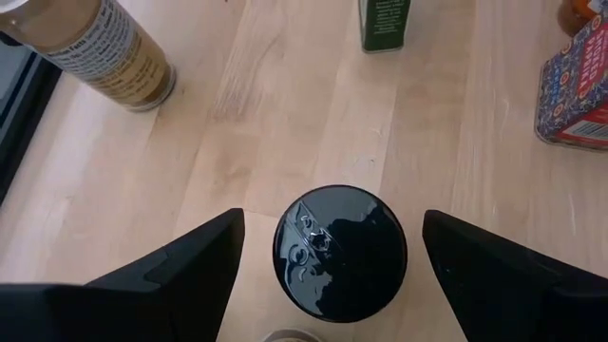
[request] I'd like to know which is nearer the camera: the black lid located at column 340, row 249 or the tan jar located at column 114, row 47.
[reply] The black lid
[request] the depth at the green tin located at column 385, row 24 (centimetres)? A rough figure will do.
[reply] 21 centimetres
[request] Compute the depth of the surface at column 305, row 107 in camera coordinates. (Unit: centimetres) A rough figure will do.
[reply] 24 centimetres
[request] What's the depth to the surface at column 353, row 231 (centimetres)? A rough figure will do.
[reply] 10 centimetres
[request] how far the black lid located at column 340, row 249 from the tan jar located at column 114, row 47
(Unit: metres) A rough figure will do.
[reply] 0.20 metres
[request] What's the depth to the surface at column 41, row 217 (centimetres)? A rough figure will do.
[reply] 24 centimetres
